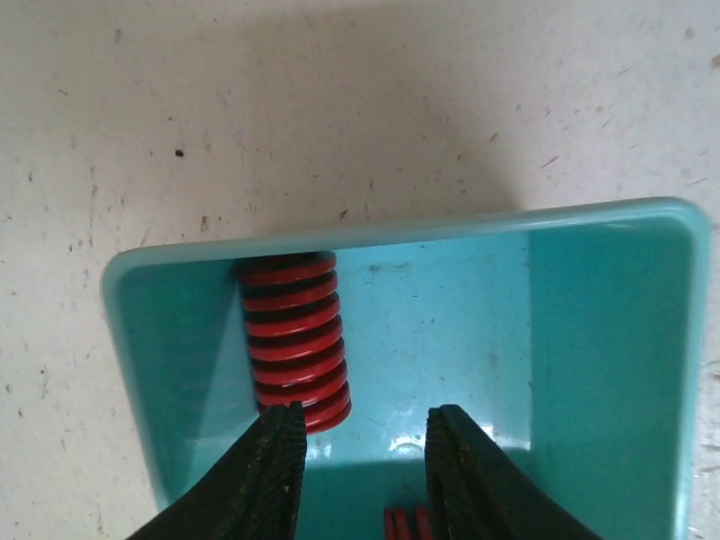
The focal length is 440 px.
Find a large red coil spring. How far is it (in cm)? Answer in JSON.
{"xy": [290, 303], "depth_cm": 12.1}
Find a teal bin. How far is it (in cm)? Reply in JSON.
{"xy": [548, 321], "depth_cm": 13.5}
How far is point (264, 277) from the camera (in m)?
0.12
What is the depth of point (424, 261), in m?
0.14
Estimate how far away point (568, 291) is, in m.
0.12
